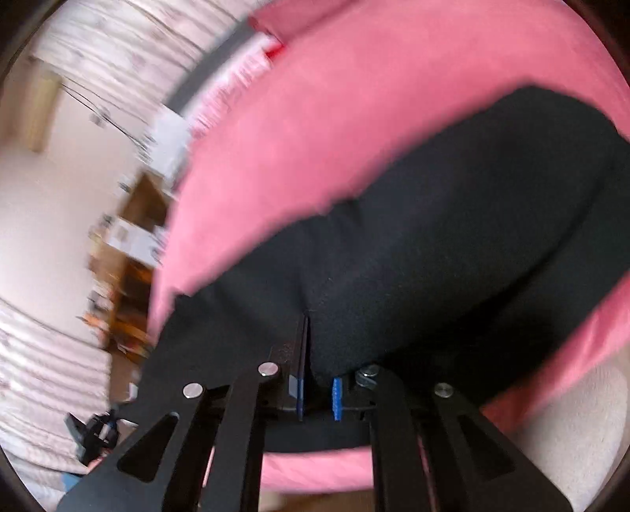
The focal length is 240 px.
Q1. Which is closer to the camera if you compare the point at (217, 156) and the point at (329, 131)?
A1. the point at (329, 131)

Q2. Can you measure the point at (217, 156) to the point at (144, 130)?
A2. about 1585 mm

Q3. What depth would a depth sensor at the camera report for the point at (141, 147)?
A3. about 1454 mm

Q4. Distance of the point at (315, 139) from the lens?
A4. about 326 mm

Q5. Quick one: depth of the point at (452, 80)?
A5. about 203 mm

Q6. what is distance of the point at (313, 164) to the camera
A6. about 304 mm

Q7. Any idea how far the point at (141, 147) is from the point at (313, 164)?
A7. about 2017 mm

